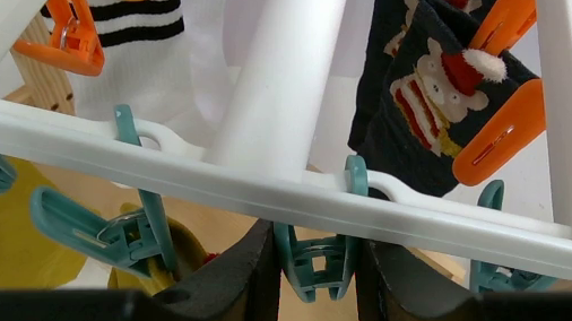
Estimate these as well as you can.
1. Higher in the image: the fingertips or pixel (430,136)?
Pixel (430,136).
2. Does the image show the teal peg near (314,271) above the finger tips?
No.
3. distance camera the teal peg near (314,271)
Approximately 5.0 inches.
